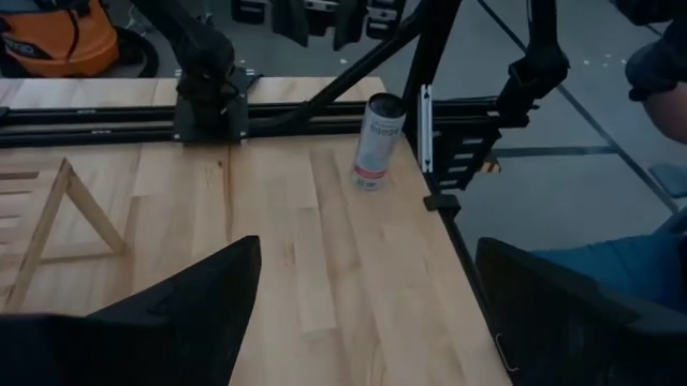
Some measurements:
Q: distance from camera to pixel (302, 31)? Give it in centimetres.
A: Approx. 33.2 cm.
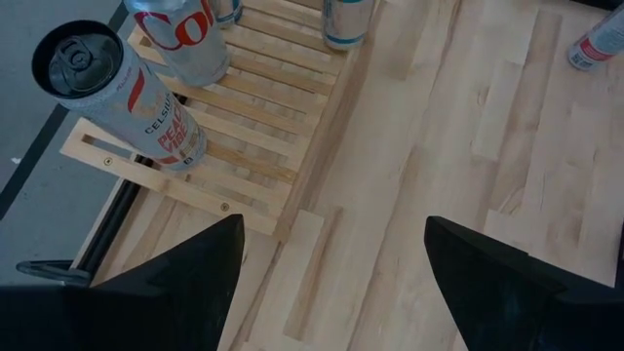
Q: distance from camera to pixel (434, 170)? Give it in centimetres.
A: Approx. 50.4 cm.
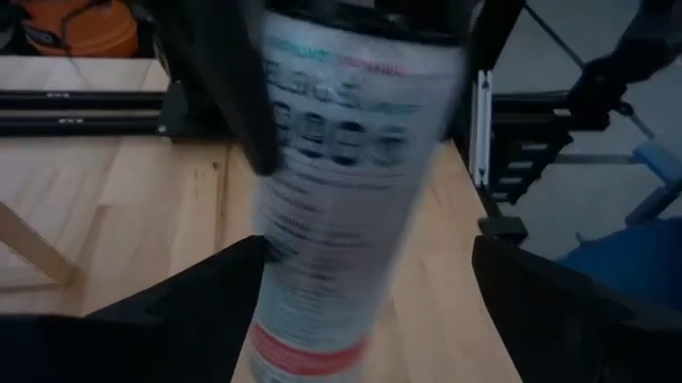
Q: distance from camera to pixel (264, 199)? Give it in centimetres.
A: Approx. 11.4 cm.
